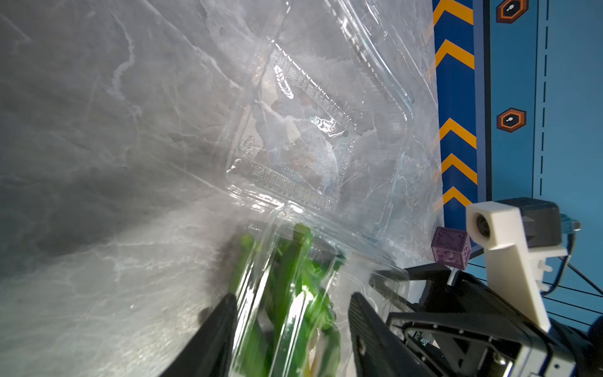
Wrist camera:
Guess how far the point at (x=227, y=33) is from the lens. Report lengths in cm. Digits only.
15.3
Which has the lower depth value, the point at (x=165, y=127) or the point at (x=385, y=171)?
point at (x=165, y=127)
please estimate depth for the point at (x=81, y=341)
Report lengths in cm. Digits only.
10.8
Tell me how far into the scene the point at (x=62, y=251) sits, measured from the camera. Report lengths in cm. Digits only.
10.3
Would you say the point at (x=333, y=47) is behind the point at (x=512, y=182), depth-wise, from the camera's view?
no
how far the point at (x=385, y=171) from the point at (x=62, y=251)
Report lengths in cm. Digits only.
32.9
